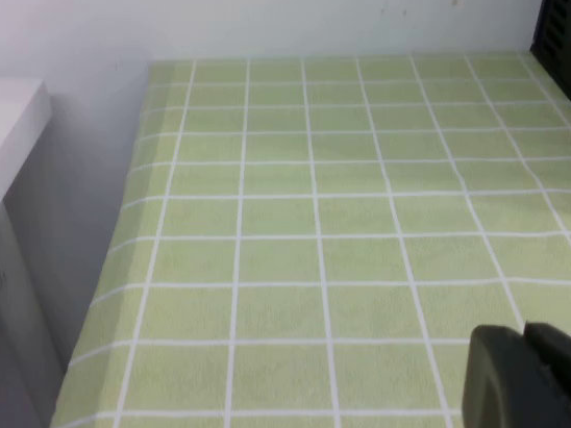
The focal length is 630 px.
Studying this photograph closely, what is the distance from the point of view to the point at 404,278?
348mm

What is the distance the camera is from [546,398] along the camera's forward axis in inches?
3.49

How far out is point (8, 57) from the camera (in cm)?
56.0

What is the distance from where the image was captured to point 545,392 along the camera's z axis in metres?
0.090

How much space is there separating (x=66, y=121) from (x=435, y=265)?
0.399 m

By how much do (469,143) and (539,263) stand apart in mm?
128

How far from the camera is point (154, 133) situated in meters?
0.472

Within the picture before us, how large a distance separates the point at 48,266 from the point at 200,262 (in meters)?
0.423

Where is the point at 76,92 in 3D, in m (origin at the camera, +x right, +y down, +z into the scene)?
(-0.193, -0.113, 0.584)

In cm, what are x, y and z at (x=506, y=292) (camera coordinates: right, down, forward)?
(11.7, 4.1, 34.0)

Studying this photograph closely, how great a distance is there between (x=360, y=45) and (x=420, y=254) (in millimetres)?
271

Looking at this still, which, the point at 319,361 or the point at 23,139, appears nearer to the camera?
the point at 319,361

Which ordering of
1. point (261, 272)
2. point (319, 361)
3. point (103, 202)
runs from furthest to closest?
point (103, 202) > point (261, 272) > point (319, 361)

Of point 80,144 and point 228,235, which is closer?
point 228,235

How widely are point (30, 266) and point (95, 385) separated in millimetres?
467

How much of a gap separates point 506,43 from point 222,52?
10.05 inches

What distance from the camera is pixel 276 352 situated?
0.307 metres

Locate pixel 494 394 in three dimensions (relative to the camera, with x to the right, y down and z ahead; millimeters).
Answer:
(32, 28, 98)

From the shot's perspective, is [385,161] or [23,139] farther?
[23,139]

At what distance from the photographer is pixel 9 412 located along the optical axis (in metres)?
0.762

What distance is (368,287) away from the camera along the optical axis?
0.342 meters

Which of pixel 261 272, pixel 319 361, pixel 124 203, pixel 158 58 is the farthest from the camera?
pixel 158 58

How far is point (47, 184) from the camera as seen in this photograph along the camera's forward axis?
2.119 feet
